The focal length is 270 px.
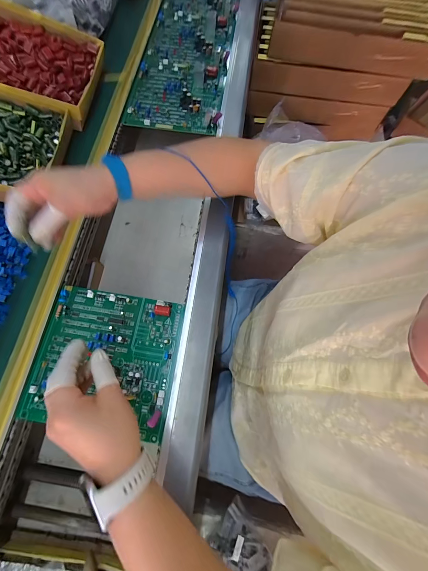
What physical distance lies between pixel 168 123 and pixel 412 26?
1.815 feet

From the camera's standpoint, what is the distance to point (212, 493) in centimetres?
59.2

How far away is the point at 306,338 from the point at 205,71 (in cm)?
53.5

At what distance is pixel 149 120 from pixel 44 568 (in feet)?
2.322

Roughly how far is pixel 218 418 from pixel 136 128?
0.564m

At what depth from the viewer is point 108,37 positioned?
61.3 cm

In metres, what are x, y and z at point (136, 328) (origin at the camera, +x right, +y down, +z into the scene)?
(-0.112, 0.061, 0.388)

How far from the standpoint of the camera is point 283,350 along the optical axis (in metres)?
0.312

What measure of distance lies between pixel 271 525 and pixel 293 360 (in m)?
0.392

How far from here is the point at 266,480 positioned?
0.460m

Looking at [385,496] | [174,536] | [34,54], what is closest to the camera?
[385,496]

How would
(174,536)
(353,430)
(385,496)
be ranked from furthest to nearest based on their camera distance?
(174,536) > (353,430) > (385,496)

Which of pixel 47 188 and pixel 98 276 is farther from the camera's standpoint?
pixel 98 276

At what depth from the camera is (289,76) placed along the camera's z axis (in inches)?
24.65

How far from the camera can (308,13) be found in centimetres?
55.4

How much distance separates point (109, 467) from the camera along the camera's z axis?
0.771 ft

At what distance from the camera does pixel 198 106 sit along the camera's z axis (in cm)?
50.9

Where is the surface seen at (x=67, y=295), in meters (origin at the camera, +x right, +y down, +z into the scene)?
(-0.216, 0.014, 0.391)

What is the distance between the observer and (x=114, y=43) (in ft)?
2.061

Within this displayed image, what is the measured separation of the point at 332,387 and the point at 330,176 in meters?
0.205

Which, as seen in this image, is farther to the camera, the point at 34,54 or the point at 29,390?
the point at 34,54

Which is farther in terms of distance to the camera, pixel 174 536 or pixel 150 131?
pixel 150 131

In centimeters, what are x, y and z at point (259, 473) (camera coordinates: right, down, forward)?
(7.1, 29.8, 45.9)
